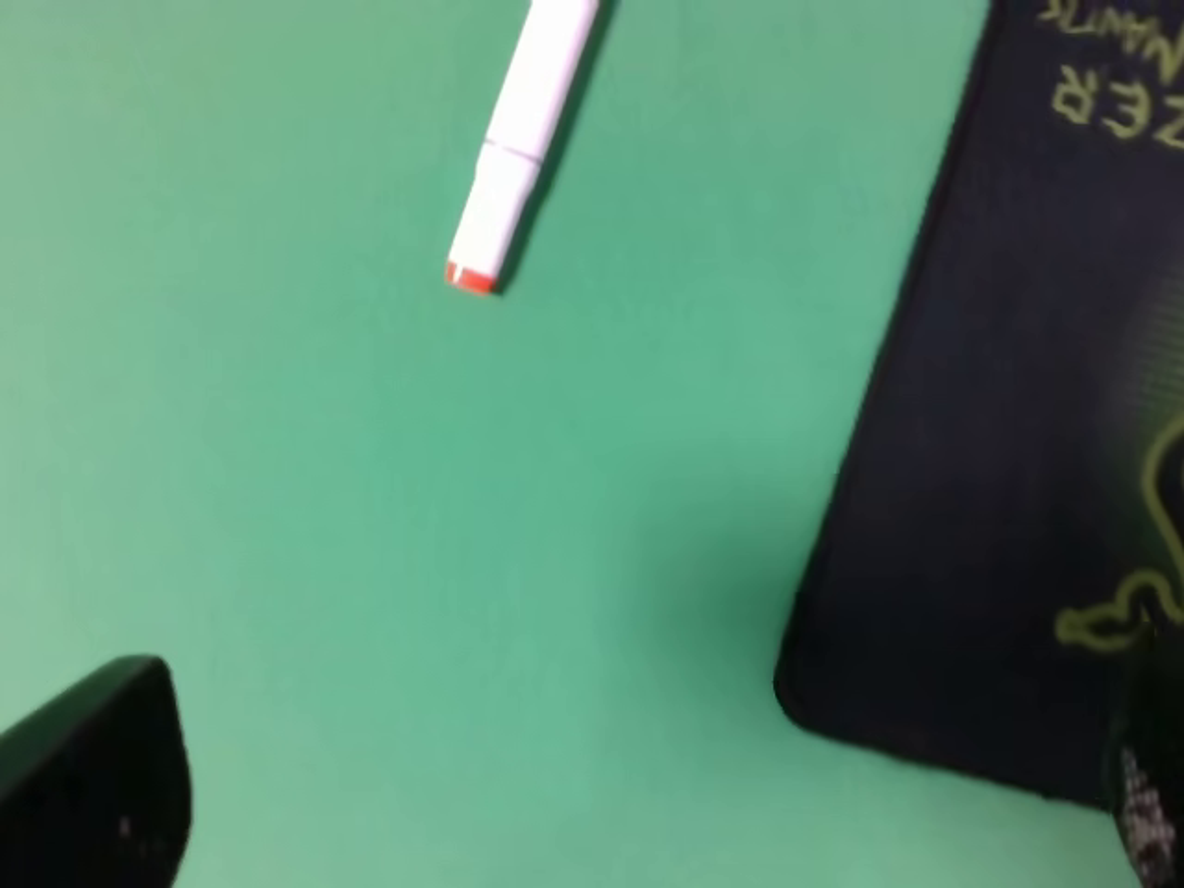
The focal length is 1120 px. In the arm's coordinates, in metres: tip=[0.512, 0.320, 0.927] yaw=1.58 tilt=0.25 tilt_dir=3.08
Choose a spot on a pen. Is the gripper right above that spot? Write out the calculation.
Pen: pixel (524, 139)
Spot straight below the gripper: (599, 454)
Error right in the image ≈ -0.018 m
Error up in the image ≈ 0.082 m
Image right, in the arm's axes = (cos(yaw), sin(yaw)) = (cos(1.58), sin(1.58)) = (-0.009, 1.000)
Image up, in the arm's axes = (-sin(yaw), cos(yaw)) = (-1.000, -0.009)
Move = error right * image right + error up * image up = -0.018 * (-0.009, 1.000) + 0.082 * (-1.000, -0.009) = (-0.082, -0.019) m
Target = tip + move = (0.512, 0.320) + (-0.082, -0.019) = (0.430, 0.301) m
Distance to move = sqrt((-0.082)^2 + (-0.019)^2) = 0.084 m
Lined up (within 0.02 m)? 0.084 >= 0.02, so no
